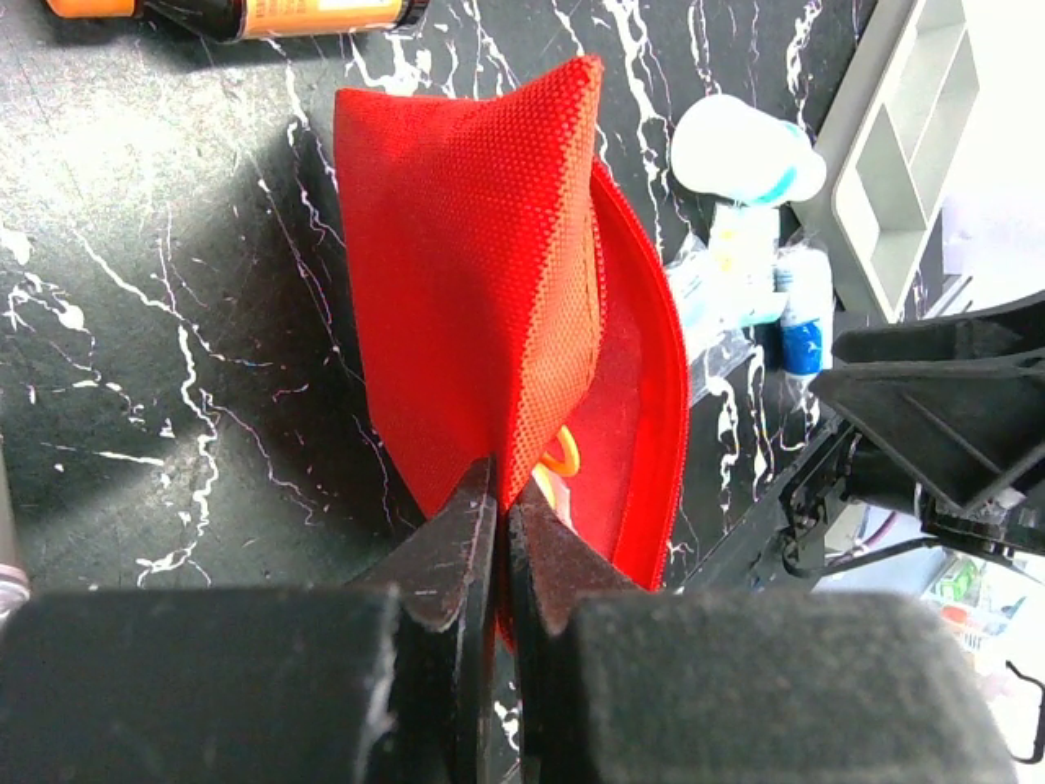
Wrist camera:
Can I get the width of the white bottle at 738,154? 4.3 cm
